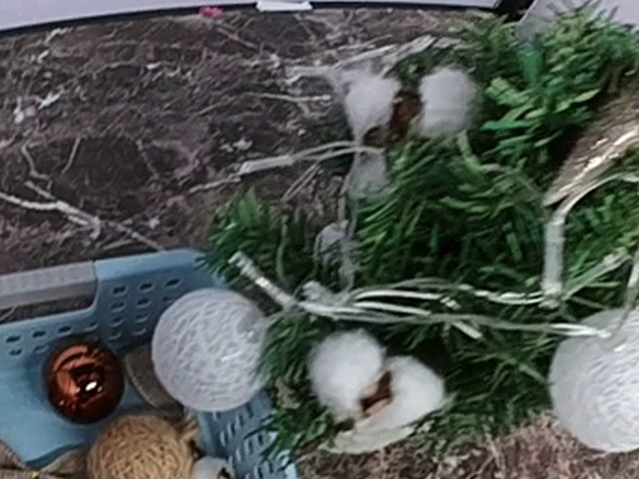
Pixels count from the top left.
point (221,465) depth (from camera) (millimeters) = 316
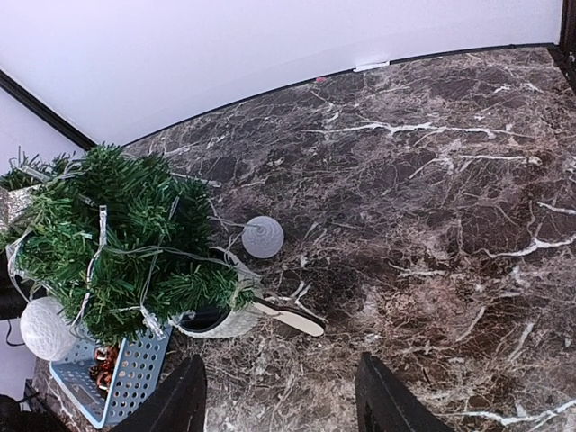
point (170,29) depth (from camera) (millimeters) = 470
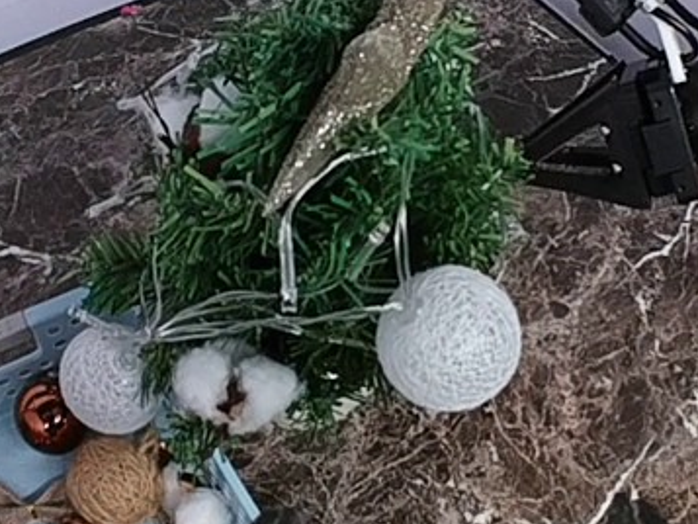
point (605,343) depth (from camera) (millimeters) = 488
